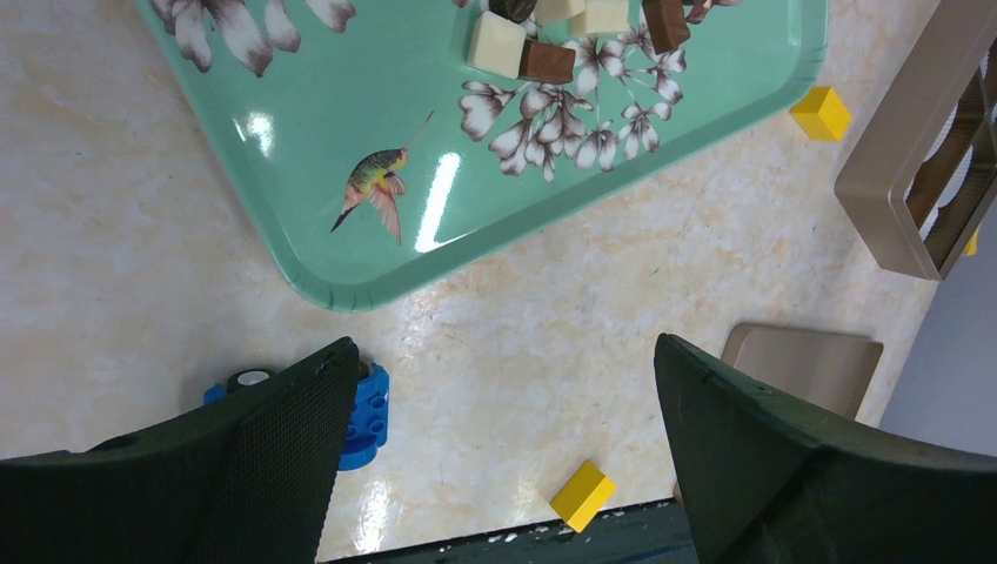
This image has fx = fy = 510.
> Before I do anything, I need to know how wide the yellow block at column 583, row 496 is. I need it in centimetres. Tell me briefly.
Close to 3.3 cm.
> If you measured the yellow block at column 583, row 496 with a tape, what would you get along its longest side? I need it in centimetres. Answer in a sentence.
It's 4.9 cm long.
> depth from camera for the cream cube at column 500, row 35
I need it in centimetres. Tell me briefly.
Somewhere near 26.5 cm.
